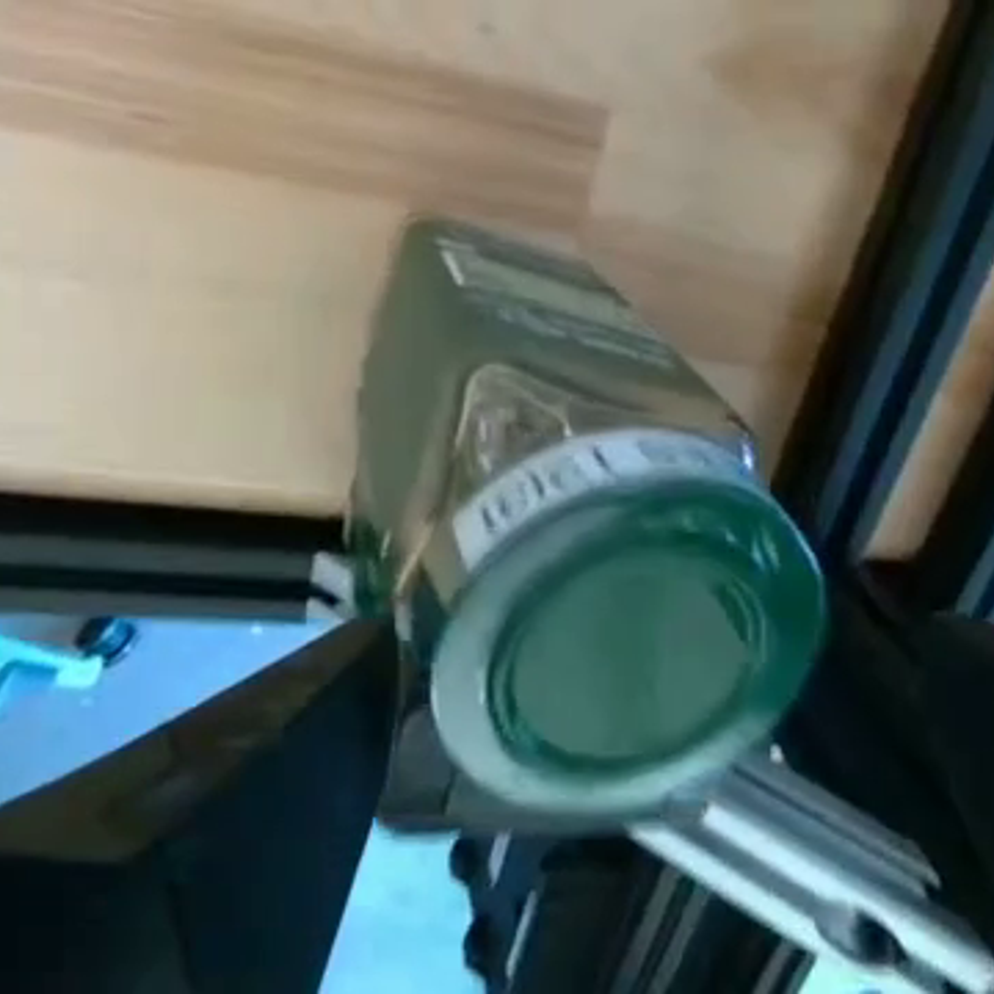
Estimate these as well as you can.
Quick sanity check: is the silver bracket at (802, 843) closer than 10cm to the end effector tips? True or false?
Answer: true
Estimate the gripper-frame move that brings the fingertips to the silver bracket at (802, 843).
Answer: right by 2.6cm / down by 5.5cm / forward by 2.7cm
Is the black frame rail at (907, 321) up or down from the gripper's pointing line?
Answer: up
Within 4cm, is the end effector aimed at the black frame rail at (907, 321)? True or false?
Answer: false
